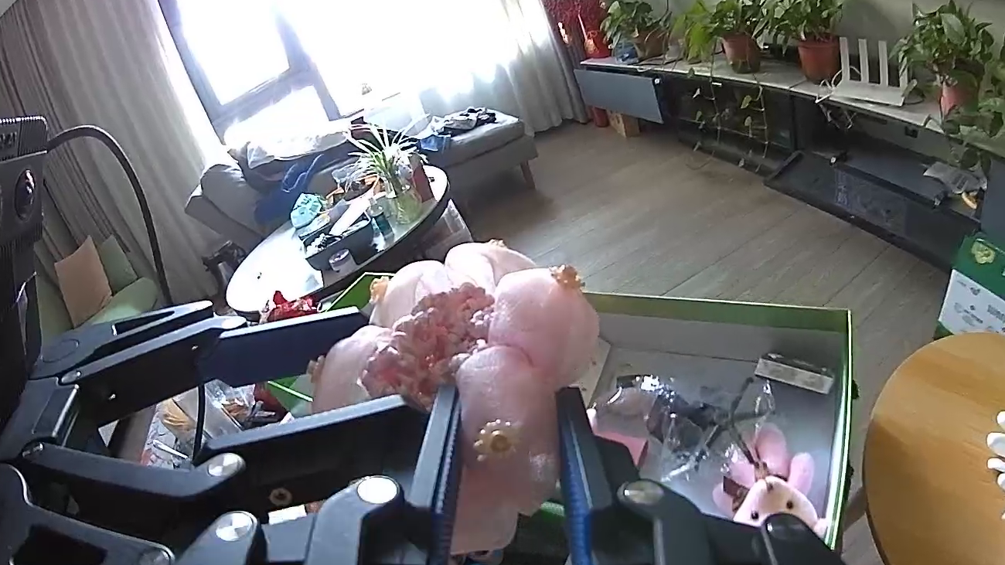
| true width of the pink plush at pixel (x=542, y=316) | 3.1 centimeters |
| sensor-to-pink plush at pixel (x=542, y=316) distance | 11.9 centimeters |
